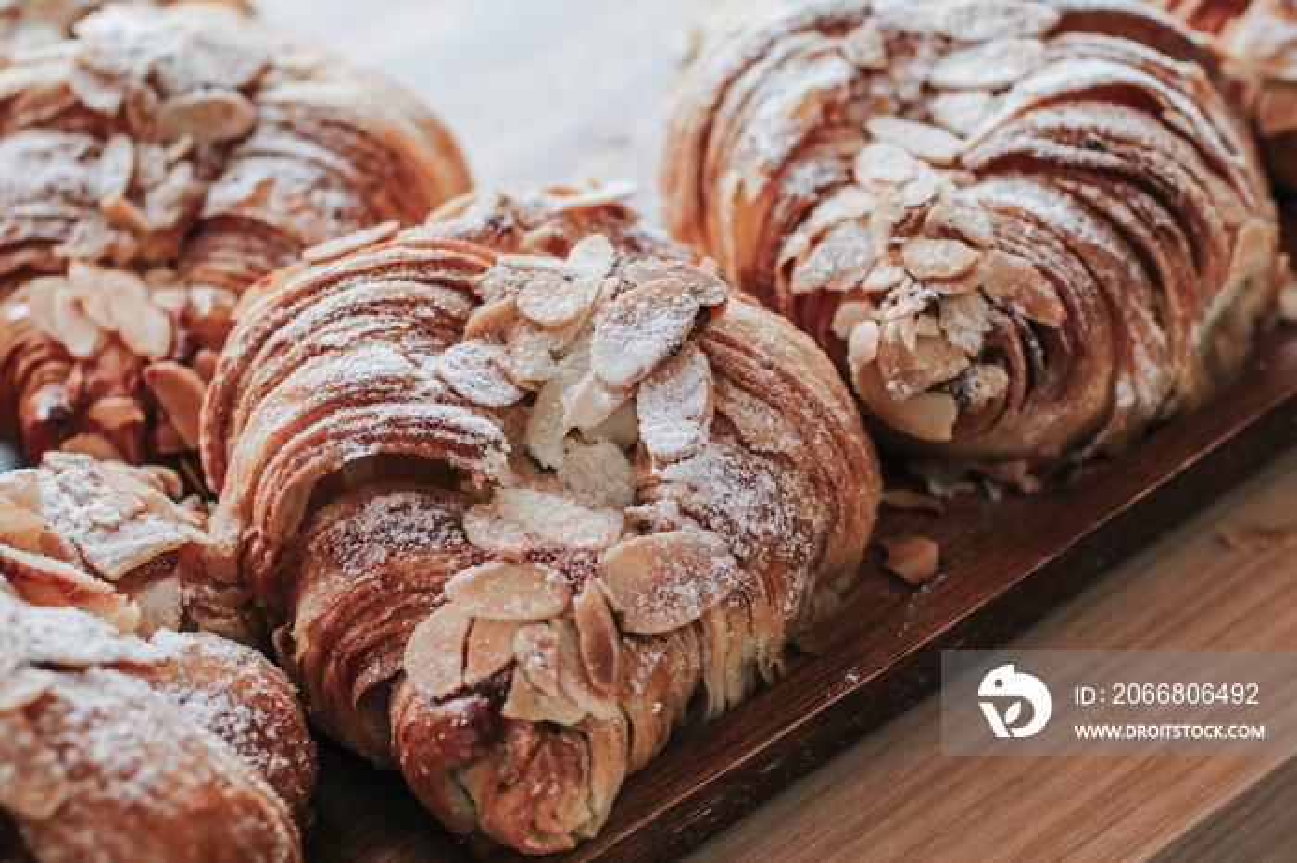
Operator: Is the spot at (892, 182) more remote from the camera than the sliced almond at (667, 578)? Reply YES or NO.
Robot: YES
Operator: Is the spot at (132, 289) more remote from the camera than the spot at (636, 513)? Reply YES or NO.
Robot: YES
Operator: At what distance from the camera does the croissant at (525, 500) appear? [inches] Digits only.
Robot: 11.1
Operator: distance from camera to the spot at (514, 206)? [inches] Digits only.
Robot: 12.6
Operator: Distance of the spot at (892, 182) relative to the sliced almond at (667, 578)? [inches] Digits only.
Robot: 3.5
